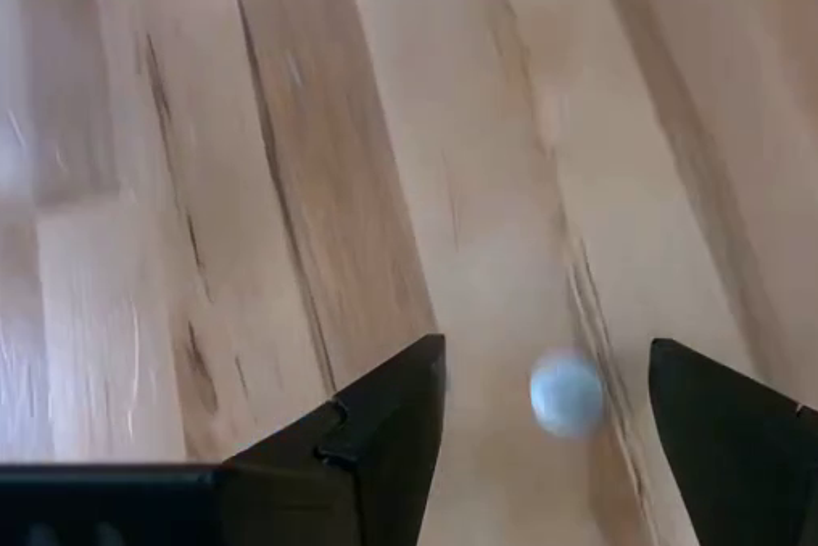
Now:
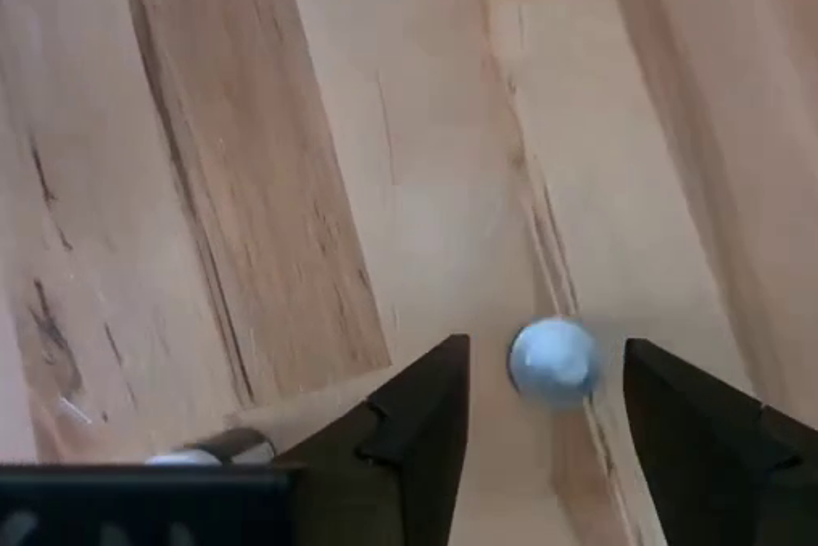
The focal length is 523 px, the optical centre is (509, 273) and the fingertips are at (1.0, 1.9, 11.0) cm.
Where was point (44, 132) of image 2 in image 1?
[197, 211]
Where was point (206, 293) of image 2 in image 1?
[309, 334]
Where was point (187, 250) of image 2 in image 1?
[295, 298]
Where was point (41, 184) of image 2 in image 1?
[195, 255]
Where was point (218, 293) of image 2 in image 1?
[318, 334]
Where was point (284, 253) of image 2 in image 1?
[368, 302]
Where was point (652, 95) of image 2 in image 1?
[678, 160]
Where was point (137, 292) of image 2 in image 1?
[259, 333]
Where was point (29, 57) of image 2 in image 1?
[189, 152]
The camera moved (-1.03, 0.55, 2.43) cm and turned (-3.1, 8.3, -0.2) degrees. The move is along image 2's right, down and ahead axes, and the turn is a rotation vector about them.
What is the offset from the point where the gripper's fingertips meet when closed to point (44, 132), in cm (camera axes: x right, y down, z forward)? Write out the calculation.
Match in image 1: (197, 211)
Lens distortion: small
Corrected for the turn = (197, 211) rotated by (3.1, -8.3, 0.2) degrees = (81, 172)
Disparity in y = 172 - 132 = 40 px
Pixels from centre = 172 - 273 = -101 px
Depth = (focal length * move down - pixels from centre * move ahead) / disparity = (523 * 0.55 - (-101) * 2.43) / 40 = (287.65 - (-245.43)) / 40 = 533.08 / 40 = 13.3 cm
Right of the camera ~ -12.0 cm
Down from the camera ~ -3.6 cm
Offset = (right, down, depth) - fingertips = (-12.0, -3.6, 13.3) - (1.0, 1.9, 11.0) = (-13.0, -5.5, 2.3) cm
Between the fingers? no
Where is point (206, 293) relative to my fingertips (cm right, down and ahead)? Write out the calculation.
Match in image 1: (309, 334)
Lens distortion: small
Corrected for the turn = (309, 334) rotated by (3.1, -8.3, 0.2) degrees = (217, 308)
Disparity in y = 308 - 293 = 15 px
Pixels from centre = 308 - 273 = 35 px
Depth = (focal length * move down - pixels from centre * move ahead) / disparity = (523 * 0.55 - 35 * 2.43) / 15 = (287.65 - 85.05) / 15 = 202.6 / 15 = 13.5 cm
Right of the camera = (x - centre x) * depth / focal length = (206 - 509) * 13.5 / 523 = -7.8 cm
Down from the camera = (y - centre y) * depth / focal length = (293 - 273) * 13.5 / 523 = 0.5 cm
Offset = (right, down, depth) - fingertips = (-7.8, 0.5, 13.5) - (1.0, 1.9, 11.0) = (-8.8, -1.4, 2.5) cm
Between the fingers? no
